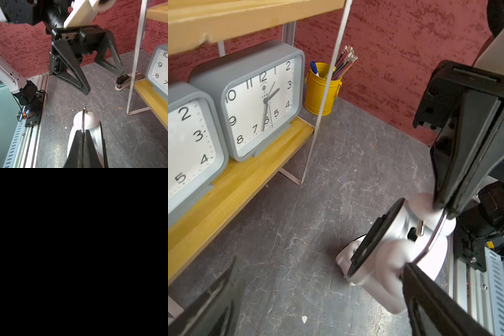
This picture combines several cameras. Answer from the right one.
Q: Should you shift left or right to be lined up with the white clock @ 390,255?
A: right
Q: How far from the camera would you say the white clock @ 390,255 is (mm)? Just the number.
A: 125
